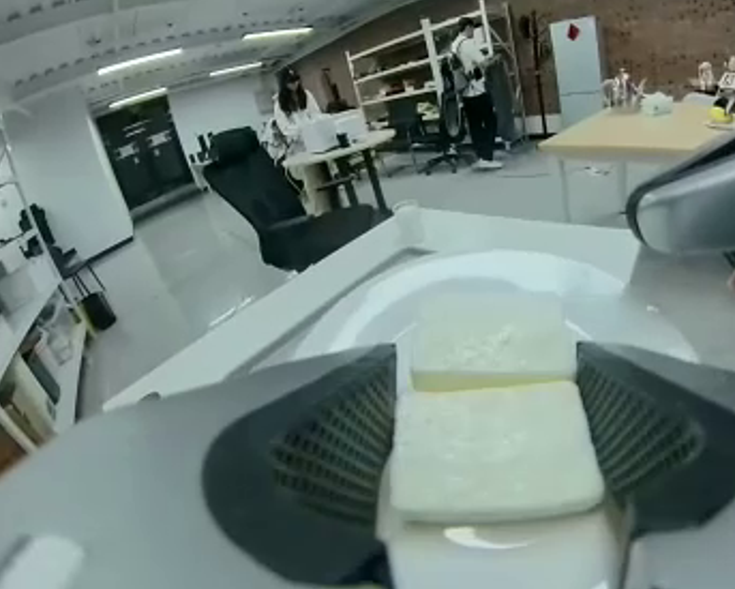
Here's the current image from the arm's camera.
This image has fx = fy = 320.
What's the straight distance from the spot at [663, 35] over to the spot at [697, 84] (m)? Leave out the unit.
0.88
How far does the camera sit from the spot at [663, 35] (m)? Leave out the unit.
1.55
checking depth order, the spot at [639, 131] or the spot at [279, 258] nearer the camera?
spot at [639, 131]
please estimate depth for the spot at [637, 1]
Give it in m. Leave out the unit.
1.52
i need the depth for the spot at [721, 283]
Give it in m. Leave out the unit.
0.84
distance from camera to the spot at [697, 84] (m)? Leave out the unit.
1.32
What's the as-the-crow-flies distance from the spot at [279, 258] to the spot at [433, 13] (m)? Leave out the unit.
4.23
